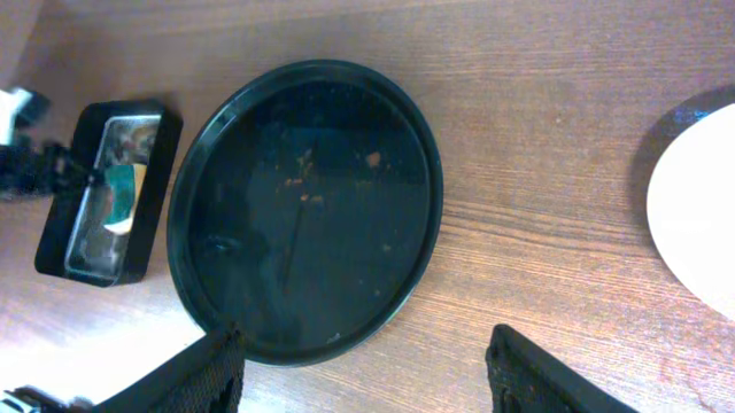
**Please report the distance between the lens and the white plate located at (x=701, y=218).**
12.0 in.

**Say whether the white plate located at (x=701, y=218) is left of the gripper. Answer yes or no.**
No.

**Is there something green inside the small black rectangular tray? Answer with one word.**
Yes

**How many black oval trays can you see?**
Just one

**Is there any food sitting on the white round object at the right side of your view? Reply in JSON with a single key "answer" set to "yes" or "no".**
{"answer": "no"}

